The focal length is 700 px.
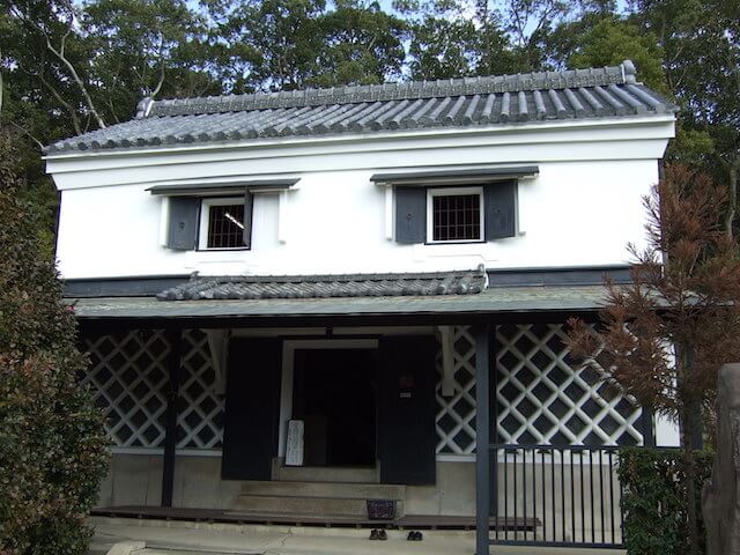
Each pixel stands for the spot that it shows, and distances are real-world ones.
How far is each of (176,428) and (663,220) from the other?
6044 mm

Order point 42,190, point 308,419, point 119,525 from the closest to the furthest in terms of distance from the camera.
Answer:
point 119,525, point 308,419, point 42,190

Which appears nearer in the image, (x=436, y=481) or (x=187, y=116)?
(x=436, y=481)

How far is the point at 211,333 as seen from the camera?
8289mm

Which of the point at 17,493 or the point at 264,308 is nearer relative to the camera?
the point at 17,493

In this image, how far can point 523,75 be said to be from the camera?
11.2 meters

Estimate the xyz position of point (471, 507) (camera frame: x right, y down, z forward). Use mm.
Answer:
(1096, 2487, 7562)

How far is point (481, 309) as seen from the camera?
226 inches

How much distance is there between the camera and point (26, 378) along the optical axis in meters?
4.73

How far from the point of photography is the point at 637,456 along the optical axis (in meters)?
5.31

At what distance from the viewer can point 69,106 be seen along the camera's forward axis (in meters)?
20.2

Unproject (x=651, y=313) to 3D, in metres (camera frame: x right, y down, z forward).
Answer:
(2.00, 0.26, 4.97)

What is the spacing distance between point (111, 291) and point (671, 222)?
699cm

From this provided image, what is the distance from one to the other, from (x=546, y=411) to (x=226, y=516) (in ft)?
12.0

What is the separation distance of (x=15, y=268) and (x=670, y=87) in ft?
60.7

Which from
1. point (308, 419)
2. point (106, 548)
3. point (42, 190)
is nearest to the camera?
point (106, 548)

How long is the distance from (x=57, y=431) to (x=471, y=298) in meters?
3.68

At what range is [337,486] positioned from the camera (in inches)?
309

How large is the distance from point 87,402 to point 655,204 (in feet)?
15.8

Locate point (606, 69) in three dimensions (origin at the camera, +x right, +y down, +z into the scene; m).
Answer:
(3.68, -3.23, 10.86)

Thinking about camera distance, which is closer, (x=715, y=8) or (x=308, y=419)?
(x=308, y=419)

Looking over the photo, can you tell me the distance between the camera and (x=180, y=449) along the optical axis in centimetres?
846

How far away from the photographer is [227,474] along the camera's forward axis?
8.17 m
